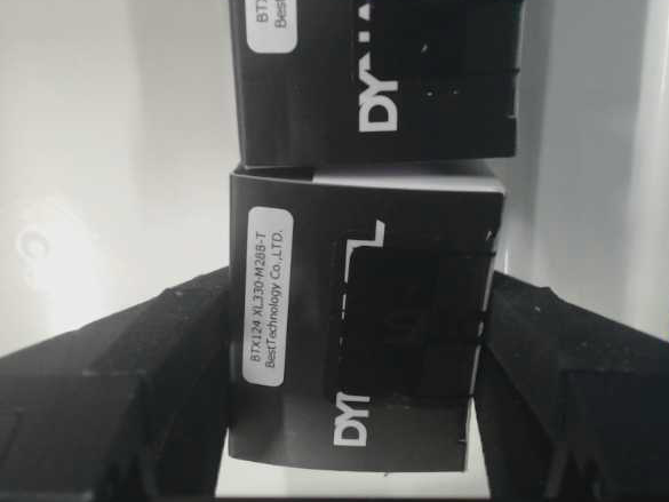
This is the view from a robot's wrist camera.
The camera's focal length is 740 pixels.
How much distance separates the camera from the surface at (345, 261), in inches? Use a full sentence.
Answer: Relative to the camera, the surface at (345, 261) sits at a depth of 5.1in.
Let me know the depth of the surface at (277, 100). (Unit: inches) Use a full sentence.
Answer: From the lens, the surface at (277, 100) is about 4.9in away.
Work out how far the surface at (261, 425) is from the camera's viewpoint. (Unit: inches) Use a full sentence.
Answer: Relative to the camera, the surface at (261, 425) sits at a depth of 5.6in.
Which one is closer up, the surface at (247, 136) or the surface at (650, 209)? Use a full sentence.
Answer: Of the surface at (247, 136) and the surface at (650, 209), the camera is closer to the surface at (247, 136).
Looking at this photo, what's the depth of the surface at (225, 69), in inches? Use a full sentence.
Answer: In this image, the depth of the surface at (225, 69) is roughly 6.7in.
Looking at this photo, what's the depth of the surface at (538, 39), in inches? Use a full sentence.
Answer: The z-distance from the camera to the surface at (538, 39) is 6.3in.
